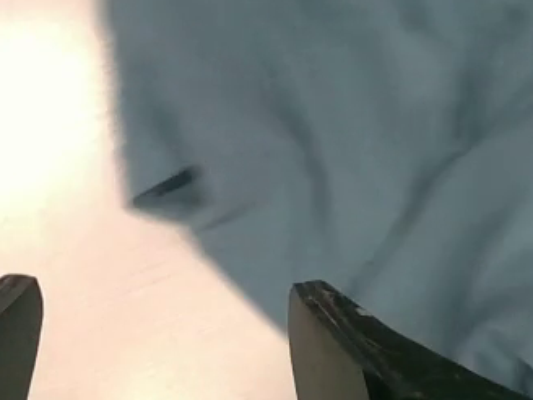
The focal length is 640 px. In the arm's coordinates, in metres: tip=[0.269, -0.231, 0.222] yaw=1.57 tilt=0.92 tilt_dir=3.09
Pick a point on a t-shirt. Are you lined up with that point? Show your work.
T-shirt: pixel (416, 86)
Where the gripper would land if lowered straight down: (153, 260)
Offset right in the picture ≈ 0.149 m
Offset up in the picture ≈ 0.099 m
Picture right, in the arm's axes = (cos(yaw), sin(yaw)) = (cos(1.57), sin(1.57)) = (0.001, 1.000)
Picture up, in the arm's axes = (-sin(yaw), cos(yaw)) = (-1.000, 0.001)
Move = offset right * picture right + offset up * picture up = 0.149 * (0.001, 1.000) + 0.099 * (-1.000, 0.001) = (-0.099, 0.149) m
Goal = tip + move = (0.269, -0.231) + (-0.099, 0.149) = (0.170, -0.082) m
Length of the move = sqrt((-0.099)^2 + 0.149^2) = 0.179 m
Lined up (within 0.02 m)? 0.179 >= 0.02, so no
